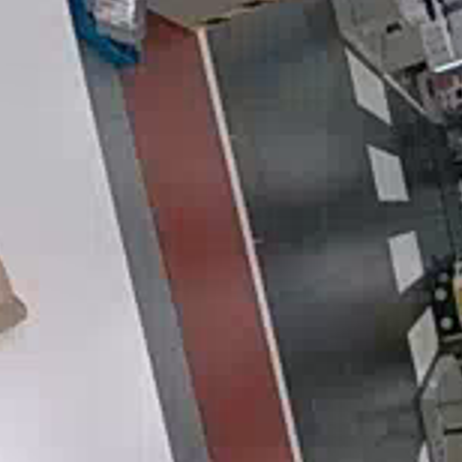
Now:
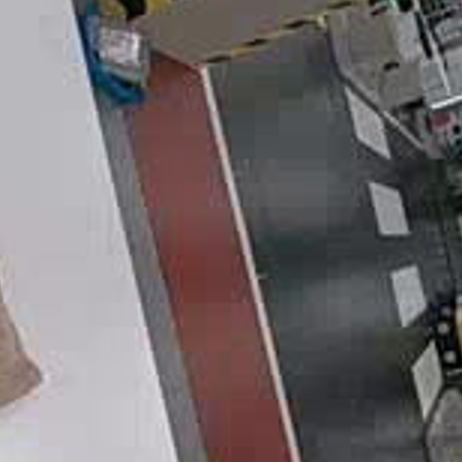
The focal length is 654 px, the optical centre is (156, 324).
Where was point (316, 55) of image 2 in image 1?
[316, 17]
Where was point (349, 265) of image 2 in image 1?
[346, 231]
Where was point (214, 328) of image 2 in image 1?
[209, 292]
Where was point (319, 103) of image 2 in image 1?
[319, 67]
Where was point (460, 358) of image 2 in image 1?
[456, 324]
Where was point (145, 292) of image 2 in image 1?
[140, 256]
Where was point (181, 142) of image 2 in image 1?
[177, 106]
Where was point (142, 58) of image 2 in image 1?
[138, 19]
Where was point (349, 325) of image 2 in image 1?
[345, 291]
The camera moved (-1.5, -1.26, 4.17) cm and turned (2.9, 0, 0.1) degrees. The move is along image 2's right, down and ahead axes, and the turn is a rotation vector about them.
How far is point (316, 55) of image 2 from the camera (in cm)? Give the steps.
Same point in image 1: (316, 17)
Lens distortion: small
Without the rotation = (316, 17) rotated by (-2.9, 0, -0.1) degrees = (312, 56)
Shift in x = 312 - 316 = -4 px, too small to triangulate
Estimated depth ≈ 557.5 cm
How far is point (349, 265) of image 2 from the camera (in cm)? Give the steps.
Same point in image 1: (346, 231)
Lens distortion: small
Without the rotation = (346, 231) rotated by (-2.9, 0, -0.1) degrees = (345, 264)
Shift in x = 345 - 349 = -4 px, too small to triangulate
Estimated depth ≈ 502.8 cm
